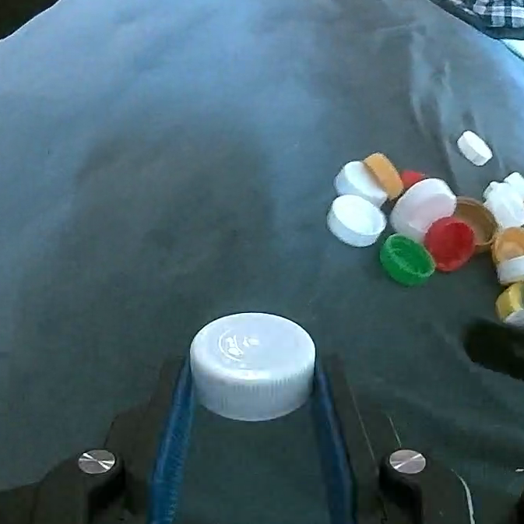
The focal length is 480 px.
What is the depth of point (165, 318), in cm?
18.8
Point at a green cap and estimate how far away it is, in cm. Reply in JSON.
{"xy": [402, 256], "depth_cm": 23.8}
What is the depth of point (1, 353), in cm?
15.9
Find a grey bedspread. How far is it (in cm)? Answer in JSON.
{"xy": [121, 176], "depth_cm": 23.3}
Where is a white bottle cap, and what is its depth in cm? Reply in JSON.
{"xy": [251, 362], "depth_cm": 11.3}
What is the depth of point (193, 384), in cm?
11.5
